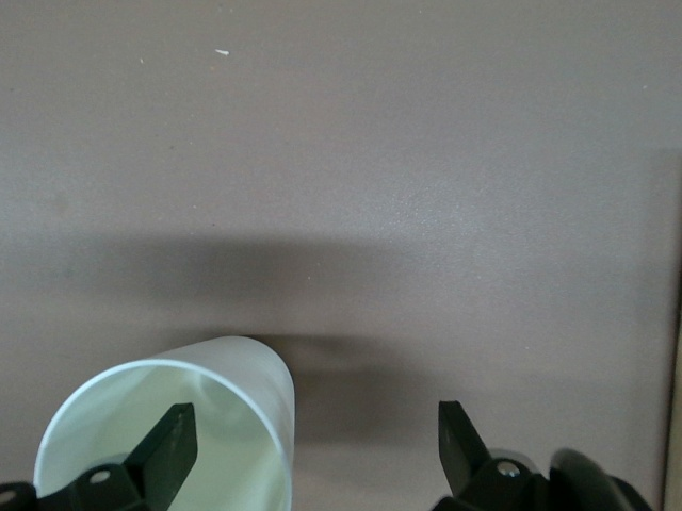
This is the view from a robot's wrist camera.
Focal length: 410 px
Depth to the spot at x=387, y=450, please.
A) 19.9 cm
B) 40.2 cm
A
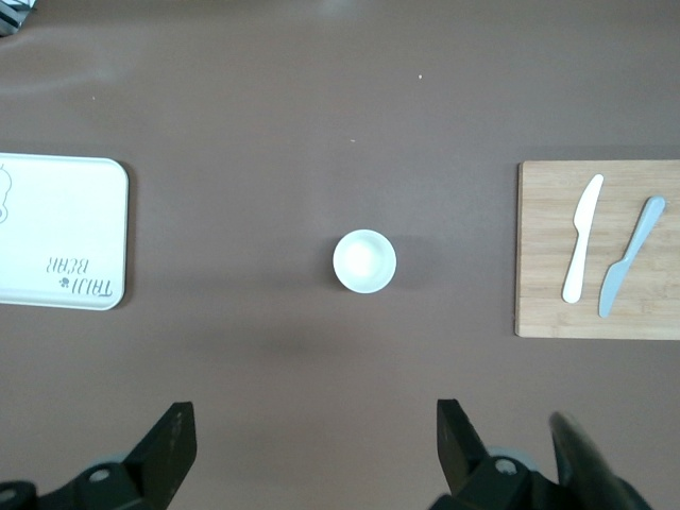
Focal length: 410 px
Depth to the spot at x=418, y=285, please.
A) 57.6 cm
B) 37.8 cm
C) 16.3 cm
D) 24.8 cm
A
